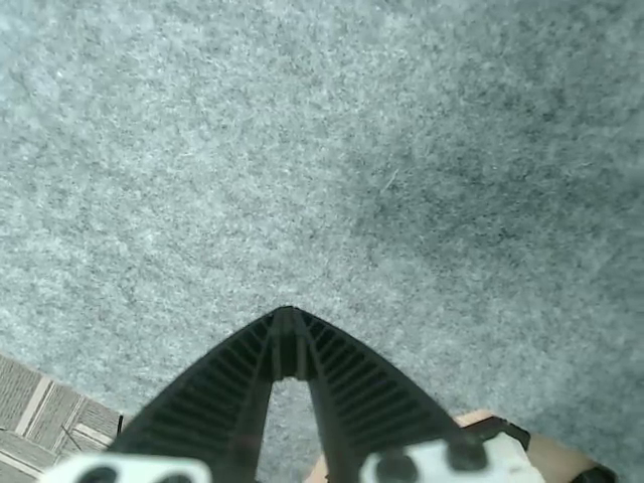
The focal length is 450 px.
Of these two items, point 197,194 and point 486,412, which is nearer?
point 197,194

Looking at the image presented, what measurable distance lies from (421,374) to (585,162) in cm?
10.0

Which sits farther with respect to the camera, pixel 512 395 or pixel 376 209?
pixel 512 395

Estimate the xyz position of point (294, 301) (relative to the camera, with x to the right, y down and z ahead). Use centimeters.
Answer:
(-1.0, 2.3, 18.0)

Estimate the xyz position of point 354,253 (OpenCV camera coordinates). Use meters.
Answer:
(0.013, 0.004, 0.172)

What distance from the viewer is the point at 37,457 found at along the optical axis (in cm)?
108.4

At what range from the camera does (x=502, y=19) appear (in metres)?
0.144

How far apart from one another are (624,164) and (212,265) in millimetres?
152

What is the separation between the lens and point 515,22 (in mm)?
144

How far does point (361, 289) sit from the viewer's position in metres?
0.177

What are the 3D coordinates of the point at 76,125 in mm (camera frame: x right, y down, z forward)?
(-85, -41, 160)

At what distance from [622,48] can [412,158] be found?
7.4 centimetres

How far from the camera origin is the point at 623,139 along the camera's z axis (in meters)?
0.155

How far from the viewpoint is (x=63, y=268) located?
17.9cm

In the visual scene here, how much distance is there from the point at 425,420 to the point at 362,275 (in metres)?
0.095

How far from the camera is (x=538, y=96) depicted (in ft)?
0.496

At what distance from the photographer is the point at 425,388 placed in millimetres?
188

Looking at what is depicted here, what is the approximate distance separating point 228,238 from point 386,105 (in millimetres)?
75

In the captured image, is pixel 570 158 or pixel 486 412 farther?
pixel 486 412

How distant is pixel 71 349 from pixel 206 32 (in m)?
0.138

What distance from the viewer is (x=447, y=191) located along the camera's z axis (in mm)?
163
